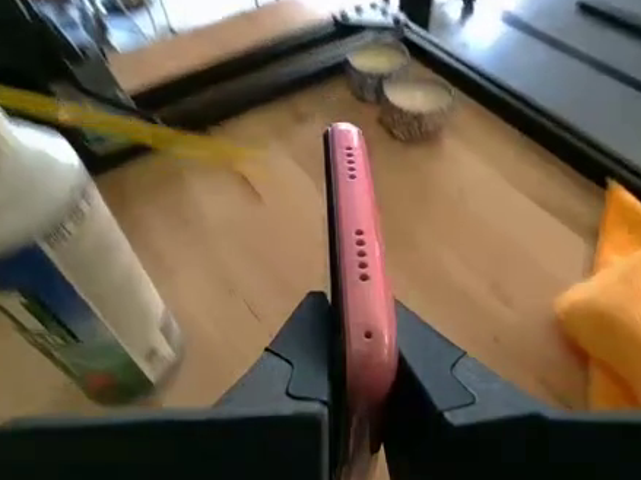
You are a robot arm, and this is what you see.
In this image, the depth of the phone near x=355, y=235 is roughly 8.8 cm.
Between the surface at x=76, y=305 and the surface at x=609, y=372, the lens is nearest to the surface at x=76, y=305.
From the camera, the surface at x=524, y=311 is more distant than the surface at x=283, y=347 by 23.8 cm.
The camera is separated from the surface at x=161, y=346 by 27.2 cm.
